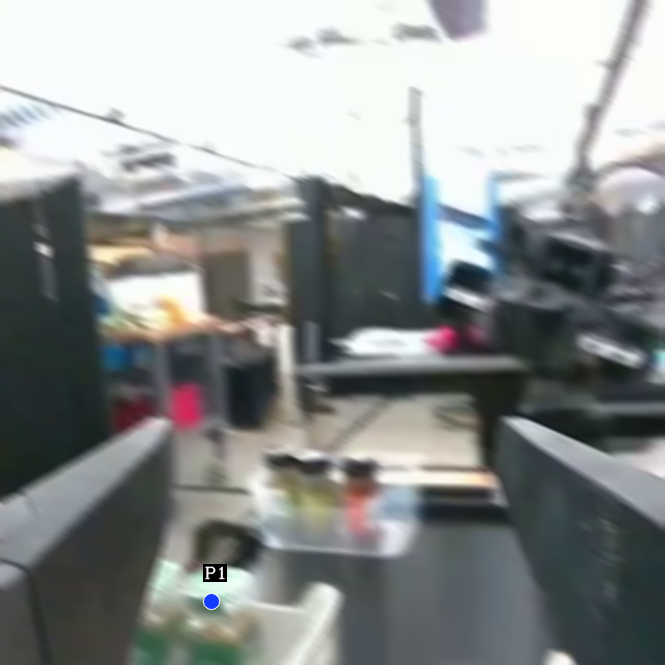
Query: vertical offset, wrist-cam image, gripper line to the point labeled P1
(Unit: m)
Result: down by 0.257 m
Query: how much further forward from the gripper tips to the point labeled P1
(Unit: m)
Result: 0.229 m
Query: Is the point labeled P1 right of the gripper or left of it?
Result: left
